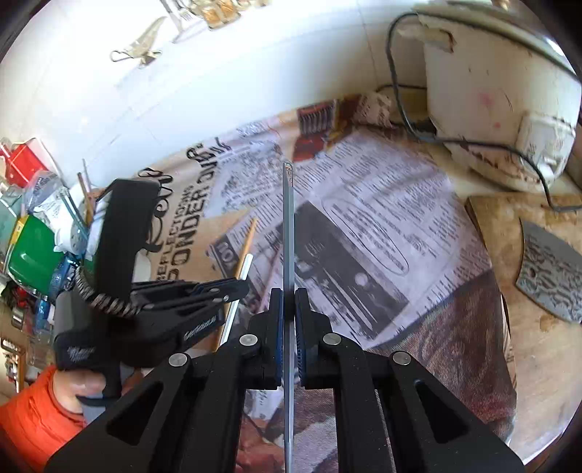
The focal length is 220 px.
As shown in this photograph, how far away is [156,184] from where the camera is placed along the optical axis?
0.097m

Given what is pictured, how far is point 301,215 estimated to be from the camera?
0.274 meters

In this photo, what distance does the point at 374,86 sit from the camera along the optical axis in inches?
11.72

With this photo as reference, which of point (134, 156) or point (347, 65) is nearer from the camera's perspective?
point (347, 65)

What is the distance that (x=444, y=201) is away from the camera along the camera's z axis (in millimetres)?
211

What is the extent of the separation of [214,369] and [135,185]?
89 mm

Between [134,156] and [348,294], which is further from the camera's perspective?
[134,156]

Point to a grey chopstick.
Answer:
(287, 226)

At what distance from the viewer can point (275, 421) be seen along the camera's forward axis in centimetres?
16.0

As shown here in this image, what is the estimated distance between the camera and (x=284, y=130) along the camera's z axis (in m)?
0.368

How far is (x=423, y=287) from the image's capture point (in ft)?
0.588

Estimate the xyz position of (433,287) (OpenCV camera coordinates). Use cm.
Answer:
(14.0, 4.5, 17.5)

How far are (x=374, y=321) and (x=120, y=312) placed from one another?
194 mm

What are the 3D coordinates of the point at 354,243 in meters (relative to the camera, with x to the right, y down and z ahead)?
(0.074, 0.003, 0.230)

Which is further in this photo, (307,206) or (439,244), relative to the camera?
(307,206)

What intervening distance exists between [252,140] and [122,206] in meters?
0.344

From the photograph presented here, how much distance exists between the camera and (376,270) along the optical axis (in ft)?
0.677

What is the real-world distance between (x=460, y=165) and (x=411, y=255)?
164 millimetres
